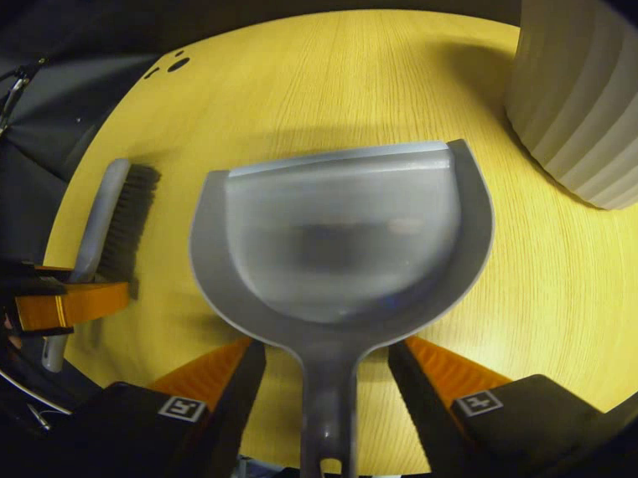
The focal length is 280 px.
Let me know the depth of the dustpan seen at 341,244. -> 16.9 cm
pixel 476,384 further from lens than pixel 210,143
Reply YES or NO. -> NO
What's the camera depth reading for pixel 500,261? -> 15.5 cm
